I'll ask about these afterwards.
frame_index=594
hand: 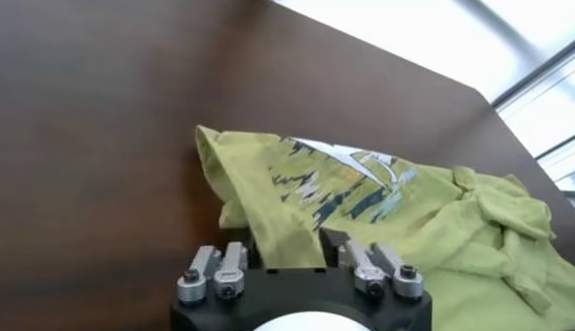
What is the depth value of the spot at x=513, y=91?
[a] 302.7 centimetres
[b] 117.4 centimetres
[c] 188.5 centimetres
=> b
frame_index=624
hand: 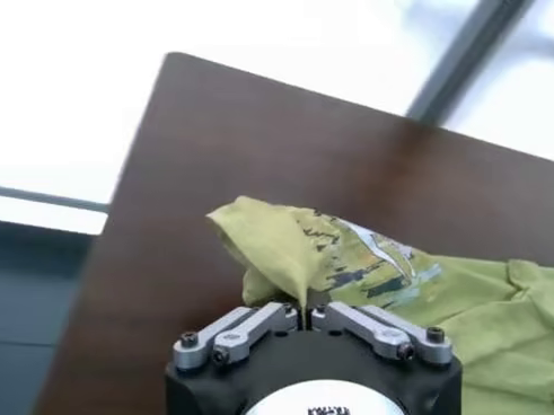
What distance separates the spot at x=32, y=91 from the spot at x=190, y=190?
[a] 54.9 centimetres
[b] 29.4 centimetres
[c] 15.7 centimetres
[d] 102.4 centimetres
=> a
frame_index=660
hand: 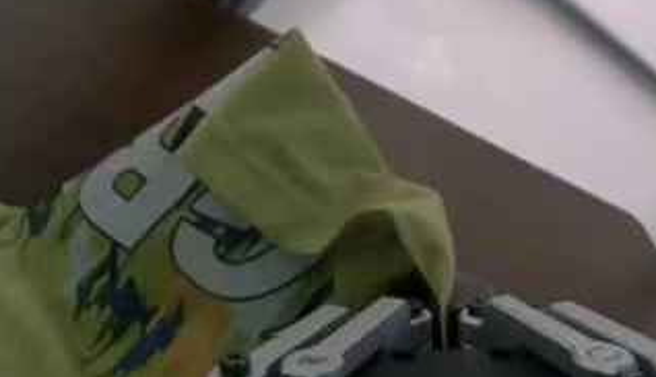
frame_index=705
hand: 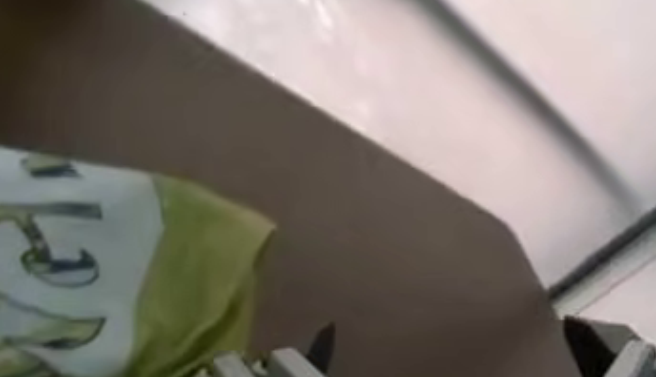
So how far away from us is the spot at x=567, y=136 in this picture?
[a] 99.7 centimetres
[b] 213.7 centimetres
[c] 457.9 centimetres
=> a
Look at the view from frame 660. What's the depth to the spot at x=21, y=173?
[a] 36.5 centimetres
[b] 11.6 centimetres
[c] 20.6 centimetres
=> a
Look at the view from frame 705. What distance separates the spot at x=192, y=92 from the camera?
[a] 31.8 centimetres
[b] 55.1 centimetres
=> b
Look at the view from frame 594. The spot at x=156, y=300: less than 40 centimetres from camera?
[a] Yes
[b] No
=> a
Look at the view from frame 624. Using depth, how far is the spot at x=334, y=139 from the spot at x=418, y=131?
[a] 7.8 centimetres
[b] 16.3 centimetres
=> b
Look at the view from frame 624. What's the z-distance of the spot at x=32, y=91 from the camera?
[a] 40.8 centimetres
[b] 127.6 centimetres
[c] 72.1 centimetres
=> c
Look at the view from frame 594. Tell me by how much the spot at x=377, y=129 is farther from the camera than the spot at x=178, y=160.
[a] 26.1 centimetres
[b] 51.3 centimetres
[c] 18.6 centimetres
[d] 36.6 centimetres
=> c
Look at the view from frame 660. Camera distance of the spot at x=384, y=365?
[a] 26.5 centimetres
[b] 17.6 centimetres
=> b
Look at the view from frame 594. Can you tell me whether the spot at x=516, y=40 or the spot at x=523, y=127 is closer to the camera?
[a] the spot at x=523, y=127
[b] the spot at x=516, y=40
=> b
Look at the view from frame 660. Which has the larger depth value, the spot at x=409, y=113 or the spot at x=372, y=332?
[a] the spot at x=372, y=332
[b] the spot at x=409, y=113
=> b
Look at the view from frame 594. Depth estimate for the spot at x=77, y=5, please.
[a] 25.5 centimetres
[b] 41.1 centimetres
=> a
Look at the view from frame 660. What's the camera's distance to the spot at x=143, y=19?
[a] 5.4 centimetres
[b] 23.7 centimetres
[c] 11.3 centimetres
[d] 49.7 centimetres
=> d
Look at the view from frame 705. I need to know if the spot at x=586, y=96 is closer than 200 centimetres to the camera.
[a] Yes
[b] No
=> a
